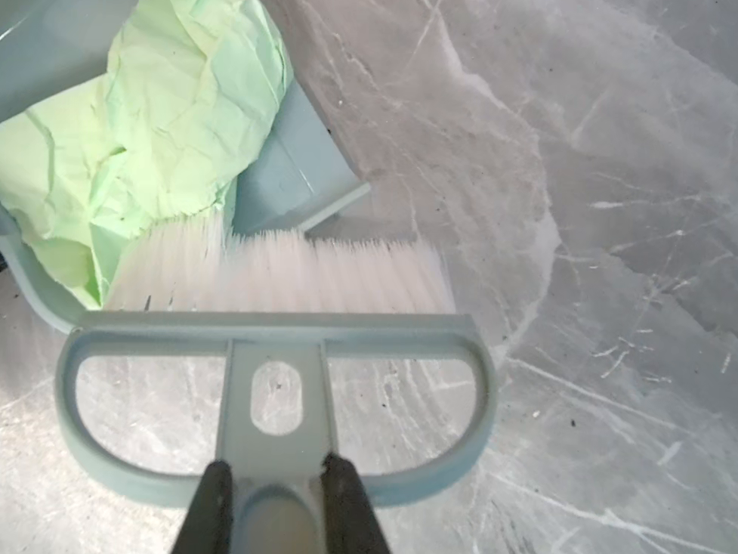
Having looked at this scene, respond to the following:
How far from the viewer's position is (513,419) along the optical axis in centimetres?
20.6

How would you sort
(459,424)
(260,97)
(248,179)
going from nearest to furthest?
(260,97), (248,179), (459,424)

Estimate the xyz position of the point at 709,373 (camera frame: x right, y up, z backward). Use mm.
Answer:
(120, -30, -217)

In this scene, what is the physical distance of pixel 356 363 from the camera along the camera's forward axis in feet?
0.641

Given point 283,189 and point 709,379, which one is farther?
point 709,379

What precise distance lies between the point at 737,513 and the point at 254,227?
0.197 m

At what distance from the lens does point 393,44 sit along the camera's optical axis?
0.190m

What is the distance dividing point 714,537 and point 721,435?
33 millimetres

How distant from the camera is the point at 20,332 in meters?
0.174

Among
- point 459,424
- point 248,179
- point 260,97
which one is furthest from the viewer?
point 459,424

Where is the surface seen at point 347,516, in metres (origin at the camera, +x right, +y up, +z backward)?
(-0.004, -0.030, -0.076)

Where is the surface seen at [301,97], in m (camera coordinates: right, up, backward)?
(-0.026, 0.064, -0.185)

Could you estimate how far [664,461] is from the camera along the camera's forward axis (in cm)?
21.7

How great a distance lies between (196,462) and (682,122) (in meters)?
0.216

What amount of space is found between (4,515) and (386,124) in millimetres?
194

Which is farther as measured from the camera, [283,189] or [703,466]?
[703,466]

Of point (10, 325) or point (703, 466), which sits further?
point (703, 466)

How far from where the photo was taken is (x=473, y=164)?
0.198 metres

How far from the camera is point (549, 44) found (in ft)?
0.655

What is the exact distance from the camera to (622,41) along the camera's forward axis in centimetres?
20.4

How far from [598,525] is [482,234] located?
4.11 inches

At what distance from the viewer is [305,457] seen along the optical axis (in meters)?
0.093

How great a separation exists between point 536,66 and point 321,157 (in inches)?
3.49
